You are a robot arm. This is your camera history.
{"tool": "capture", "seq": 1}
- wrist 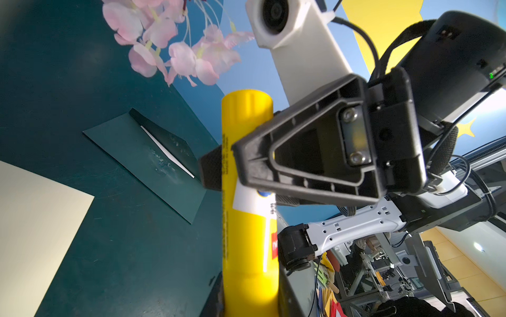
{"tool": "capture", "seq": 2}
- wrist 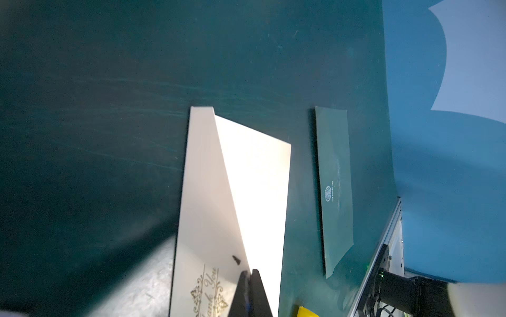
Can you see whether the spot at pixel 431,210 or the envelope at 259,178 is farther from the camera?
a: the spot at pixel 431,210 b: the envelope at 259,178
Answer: a
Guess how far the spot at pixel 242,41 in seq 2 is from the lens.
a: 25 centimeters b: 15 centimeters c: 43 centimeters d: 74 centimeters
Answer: b
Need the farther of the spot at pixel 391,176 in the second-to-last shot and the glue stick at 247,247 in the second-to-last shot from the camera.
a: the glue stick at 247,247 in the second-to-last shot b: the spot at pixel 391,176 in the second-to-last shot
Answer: b
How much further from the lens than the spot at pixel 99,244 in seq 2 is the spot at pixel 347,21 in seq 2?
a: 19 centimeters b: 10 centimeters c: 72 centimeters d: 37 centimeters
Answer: a
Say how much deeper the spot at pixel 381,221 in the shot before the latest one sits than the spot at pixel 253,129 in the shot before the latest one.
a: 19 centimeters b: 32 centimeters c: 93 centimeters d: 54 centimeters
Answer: b
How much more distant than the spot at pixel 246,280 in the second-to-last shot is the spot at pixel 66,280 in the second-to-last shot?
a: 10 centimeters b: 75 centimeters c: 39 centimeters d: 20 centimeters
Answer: a
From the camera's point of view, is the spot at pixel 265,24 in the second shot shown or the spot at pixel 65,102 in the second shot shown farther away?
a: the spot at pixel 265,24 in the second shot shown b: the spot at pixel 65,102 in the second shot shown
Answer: a
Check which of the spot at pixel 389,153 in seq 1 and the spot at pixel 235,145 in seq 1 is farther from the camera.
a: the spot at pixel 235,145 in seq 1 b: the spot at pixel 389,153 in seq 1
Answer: b
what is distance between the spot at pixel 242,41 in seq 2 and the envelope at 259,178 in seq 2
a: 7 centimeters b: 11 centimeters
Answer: b
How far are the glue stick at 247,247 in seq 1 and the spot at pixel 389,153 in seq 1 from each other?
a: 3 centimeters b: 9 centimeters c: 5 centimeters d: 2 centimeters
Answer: b
